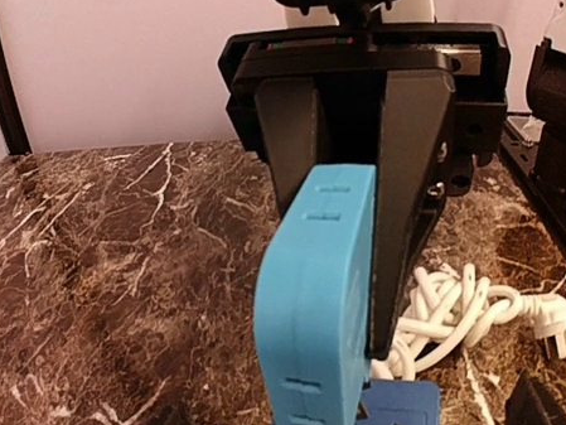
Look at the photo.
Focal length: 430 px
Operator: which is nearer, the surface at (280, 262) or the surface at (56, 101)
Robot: The surface at (280, 262)
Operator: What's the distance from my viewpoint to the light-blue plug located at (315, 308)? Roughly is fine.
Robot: Roughly 7 centimeters
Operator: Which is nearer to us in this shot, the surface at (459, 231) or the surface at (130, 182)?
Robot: The surface at (459, 231)
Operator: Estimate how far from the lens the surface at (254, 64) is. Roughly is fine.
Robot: Roughly 14 centimeters
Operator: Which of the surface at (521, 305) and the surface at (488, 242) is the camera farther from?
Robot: The surface at (488, 242)
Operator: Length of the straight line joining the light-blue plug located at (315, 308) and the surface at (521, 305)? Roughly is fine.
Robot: Roughly 22 centimeters
